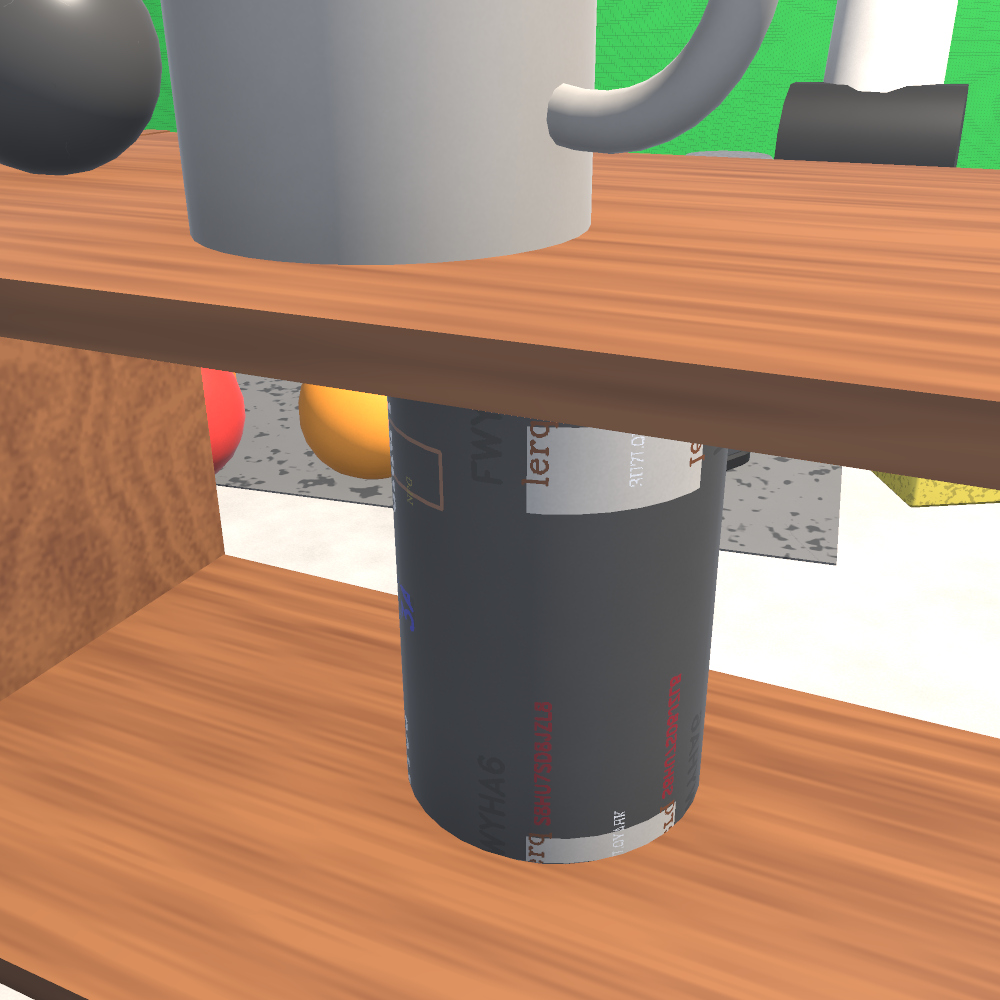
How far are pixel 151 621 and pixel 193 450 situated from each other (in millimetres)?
68

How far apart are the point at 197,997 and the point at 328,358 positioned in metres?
0.17

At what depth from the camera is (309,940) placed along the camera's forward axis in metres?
0.26

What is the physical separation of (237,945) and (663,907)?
0.345 ft

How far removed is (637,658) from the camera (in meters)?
0.25

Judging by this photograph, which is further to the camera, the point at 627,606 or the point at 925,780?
the point at 925,780

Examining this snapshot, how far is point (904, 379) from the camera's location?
117 mm

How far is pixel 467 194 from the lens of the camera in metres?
0.17

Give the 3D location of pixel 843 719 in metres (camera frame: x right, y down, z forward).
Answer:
(0.109, 0.070, 0.338)

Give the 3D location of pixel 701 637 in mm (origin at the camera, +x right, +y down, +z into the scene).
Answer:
(51, 35, 268)

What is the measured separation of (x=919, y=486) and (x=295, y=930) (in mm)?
356

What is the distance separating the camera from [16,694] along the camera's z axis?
0.35 meters

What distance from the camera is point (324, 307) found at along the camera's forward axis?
0.486 ft

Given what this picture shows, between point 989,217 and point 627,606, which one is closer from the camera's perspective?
point 989,217

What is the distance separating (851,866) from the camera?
0.918 ft

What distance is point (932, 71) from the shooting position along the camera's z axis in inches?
27.69

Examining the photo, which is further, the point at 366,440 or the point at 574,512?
the point at 366,440
